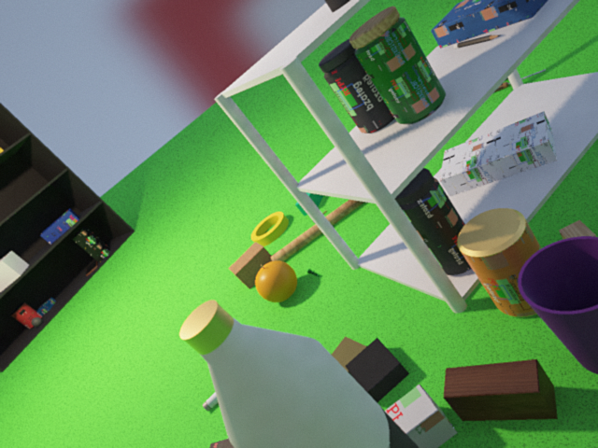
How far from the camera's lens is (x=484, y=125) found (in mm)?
860

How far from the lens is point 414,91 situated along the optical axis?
22.42 inches

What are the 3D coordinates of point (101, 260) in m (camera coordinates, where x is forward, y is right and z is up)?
(2.188, -0.986, -0.184)

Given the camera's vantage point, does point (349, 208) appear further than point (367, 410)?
Yes

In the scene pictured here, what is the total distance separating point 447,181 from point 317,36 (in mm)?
395

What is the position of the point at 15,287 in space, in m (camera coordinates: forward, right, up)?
(2.120, -1.372, -0.310)

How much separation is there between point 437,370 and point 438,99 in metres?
0.345

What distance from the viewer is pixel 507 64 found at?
559 millimetres

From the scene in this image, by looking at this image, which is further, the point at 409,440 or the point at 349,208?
the point at 349,208

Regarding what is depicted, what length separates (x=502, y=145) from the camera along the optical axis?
0.701m

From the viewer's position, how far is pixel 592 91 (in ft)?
2.374

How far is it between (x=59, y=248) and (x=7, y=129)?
62.9 cm

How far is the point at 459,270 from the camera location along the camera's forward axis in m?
0.590

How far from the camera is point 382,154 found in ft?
1.942

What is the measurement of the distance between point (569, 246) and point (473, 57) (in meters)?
0.364

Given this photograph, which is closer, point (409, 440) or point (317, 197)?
point (409, 440)

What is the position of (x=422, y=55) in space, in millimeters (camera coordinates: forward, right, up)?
(566, 160, 218)

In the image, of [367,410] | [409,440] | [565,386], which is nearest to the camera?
[367,410]

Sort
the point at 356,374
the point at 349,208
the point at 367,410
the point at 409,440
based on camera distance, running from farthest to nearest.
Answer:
the point at 349,208 > the point at 356,374 > the point at 409,440 > the point at 367,410

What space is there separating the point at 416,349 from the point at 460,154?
0.368m

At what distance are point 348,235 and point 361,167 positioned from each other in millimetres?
427

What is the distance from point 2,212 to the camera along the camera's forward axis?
2.138 metres

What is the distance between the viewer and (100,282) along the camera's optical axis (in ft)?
6.256
